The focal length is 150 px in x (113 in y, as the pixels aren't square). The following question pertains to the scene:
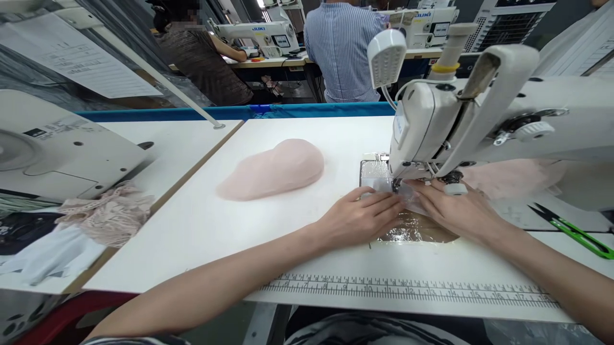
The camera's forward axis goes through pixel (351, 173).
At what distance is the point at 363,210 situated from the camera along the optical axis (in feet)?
0.660

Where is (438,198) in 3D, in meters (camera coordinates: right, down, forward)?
(0.121, 0.047, 0.214)

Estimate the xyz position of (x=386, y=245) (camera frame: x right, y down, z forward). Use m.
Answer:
(0.050, 0.142, 0.226)

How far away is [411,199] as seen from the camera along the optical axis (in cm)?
27.7

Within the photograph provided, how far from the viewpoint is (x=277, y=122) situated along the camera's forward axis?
470 millimetres

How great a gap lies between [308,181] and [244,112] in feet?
1.761

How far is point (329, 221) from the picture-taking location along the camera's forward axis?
207 mm

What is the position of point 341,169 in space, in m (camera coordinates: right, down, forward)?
(-0.022, -0.011, 0.331)

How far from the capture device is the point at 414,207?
0.255m

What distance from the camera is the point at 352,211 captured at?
20.1cm

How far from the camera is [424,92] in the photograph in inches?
4.26

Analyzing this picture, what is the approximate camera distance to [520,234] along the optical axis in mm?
181

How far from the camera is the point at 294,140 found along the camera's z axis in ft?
1.090

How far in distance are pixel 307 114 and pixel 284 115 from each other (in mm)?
100
